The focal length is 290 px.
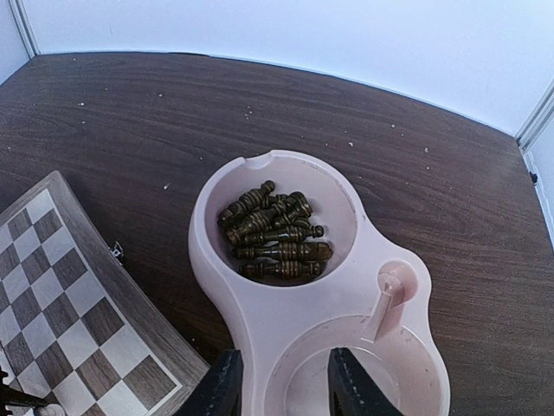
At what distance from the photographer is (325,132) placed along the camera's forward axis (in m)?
0.37

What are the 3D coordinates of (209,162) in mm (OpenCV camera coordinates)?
(-81, -48, 320)

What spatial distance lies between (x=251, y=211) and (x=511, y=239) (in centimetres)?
32.5

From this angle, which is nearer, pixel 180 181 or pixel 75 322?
pixel 75 322

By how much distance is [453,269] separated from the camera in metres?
0.27

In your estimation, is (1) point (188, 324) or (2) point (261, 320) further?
(1) point (188, 324)

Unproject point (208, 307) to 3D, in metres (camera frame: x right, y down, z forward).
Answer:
(-0.061, 0.084, 0.230)

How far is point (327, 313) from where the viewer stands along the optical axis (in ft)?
0.61

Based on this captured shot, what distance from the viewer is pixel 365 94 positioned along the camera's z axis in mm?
431

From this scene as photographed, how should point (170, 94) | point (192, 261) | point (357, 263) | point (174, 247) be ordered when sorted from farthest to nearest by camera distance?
1. point (170, 94)
2. point (174, 247)
3. point (192, 261)
4. point (357, 263)

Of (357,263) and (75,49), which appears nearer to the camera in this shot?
(357,263)

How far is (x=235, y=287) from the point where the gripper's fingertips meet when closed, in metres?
0.10

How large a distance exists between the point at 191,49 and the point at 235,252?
1.437ft

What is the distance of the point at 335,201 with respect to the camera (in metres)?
0.26

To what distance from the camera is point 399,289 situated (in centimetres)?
20.7

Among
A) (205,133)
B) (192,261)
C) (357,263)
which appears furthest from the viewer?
(205,133)

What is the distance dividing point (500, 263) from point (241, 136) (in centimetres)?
34.9

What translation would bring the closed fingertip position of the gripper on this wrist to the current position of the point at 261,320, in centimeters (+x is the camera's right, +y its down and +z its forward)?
(-1.4, 1.9, 8.7)

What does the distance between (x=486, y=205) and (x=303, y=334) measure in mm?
307

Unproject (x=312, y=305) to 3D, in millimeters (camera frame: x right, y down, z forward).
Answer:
(21, 66, 188)

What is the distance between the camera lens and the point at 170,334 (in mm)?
191

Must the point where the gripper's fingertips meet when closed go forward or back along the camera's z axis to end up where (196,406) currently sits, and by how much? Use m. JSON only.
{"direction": "back", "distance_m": 0.033}

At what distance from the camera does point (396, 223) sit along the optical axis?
294mm

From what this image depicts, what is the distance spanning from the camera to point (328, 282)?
198mm

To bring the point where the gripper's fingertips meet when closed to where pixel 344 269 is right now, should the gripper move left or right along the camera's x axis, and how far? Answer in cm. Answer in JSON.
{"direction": "right", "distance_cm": 4.3}

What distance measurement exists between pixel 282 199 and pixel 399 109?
0.914 feet

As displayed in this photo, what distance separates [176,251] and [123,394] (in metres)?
0.14
